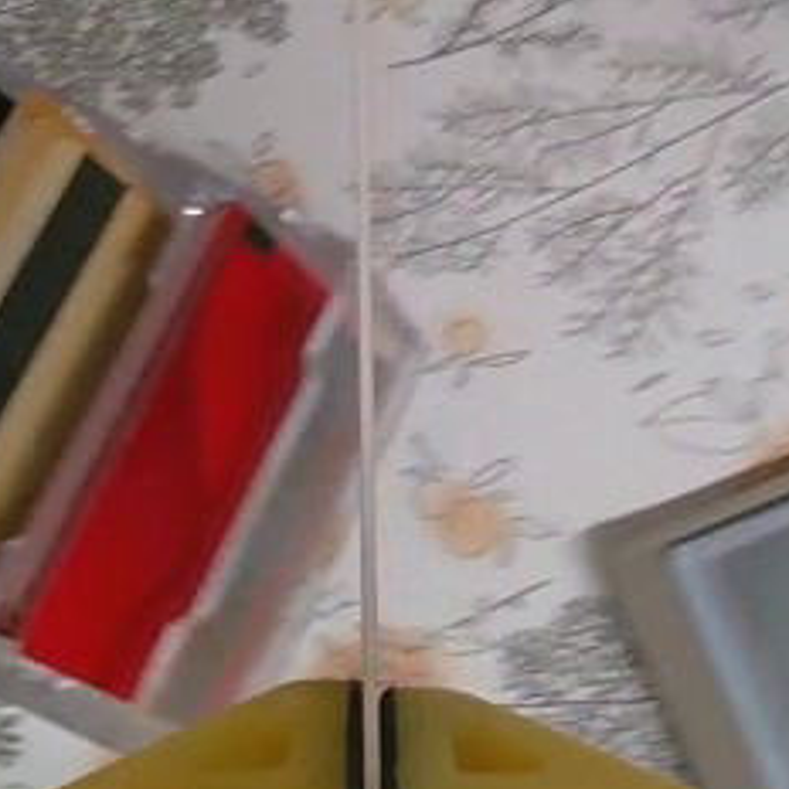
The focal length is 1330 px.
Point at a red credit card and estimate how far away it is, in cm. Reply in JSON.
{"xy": [141, 542], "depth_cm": 24.4}
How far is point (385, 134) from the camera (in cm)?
31.6
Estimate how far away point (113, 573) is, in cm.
24.1
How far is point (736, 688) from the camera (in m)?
0.269
